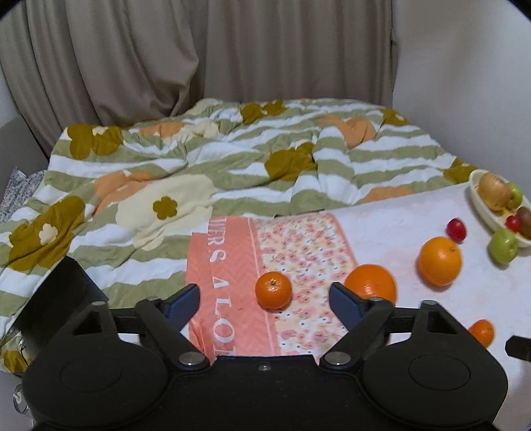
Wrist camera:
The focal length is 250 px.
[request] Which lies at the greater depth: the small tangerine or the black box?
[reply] The black box lies farther out.
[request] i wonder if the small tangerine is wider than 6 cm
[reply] Nope.
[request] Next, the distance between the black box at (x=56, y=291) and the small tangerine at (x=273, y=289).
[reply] Estimated: 59.4 cm.
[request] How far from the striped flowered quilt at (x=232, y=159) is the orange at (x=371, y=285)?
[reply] roughly 64.3 cm
